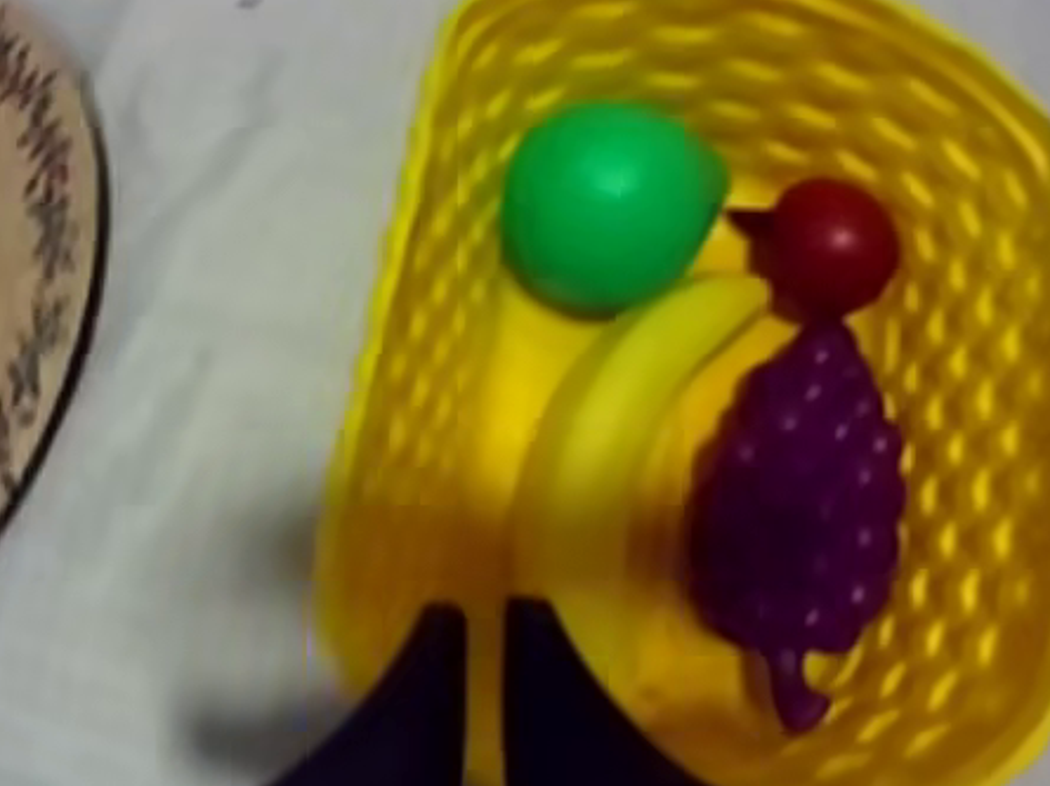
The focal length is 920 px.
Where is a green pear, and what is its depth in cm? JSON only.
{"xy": [605, 208], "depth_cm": 23.6}
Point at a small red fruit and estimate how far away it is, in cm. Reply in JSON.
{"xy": [827, 244], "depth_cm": 26.2}
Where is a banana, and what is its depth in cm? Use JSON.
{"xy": [614, 437], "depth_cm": 27.1}
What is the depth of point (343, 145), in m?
0.318
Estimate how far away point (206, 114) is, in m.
0.318
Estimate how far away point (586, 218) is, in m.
0.237
